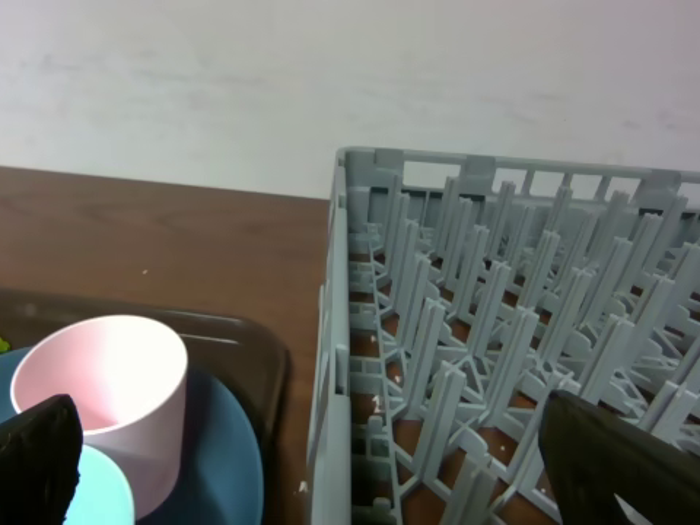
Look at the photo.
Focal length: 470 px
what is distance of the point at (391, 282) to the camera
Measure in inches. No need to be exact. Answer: The distance from the camera to the point at (391, 282) is 17 inches.
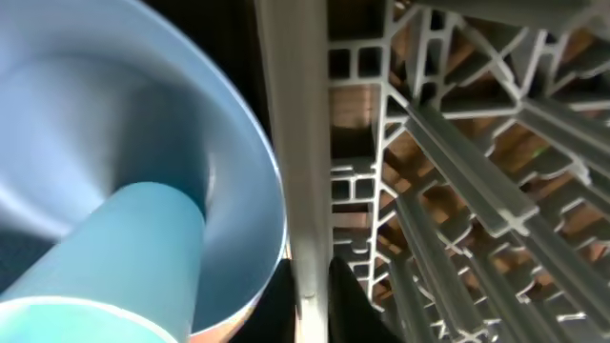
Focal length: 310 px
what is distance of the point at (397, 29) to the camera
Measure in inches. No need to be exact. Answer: The distance from the camera to the point at (397, 29) is 5 inches.
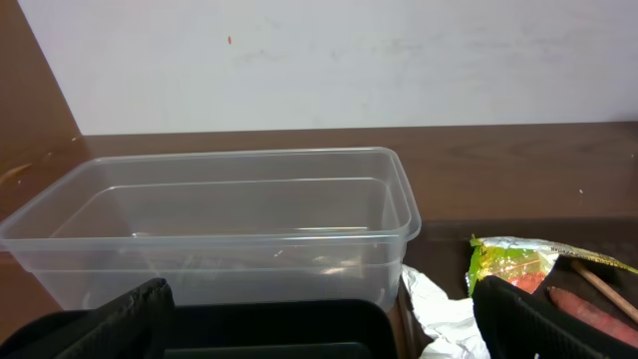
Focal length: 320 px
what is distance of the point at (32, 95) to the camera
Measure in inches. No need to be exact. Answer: The distance from the camera to the point at (32, 95) is 22 inches.
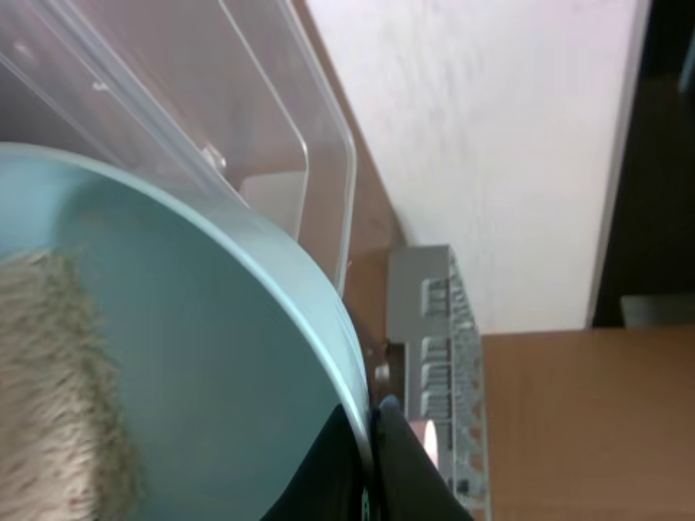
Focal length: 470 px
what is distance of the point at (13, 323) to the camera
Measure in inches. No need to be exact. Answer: The distance from the camera to the point at (13, 323) is 5 inches.
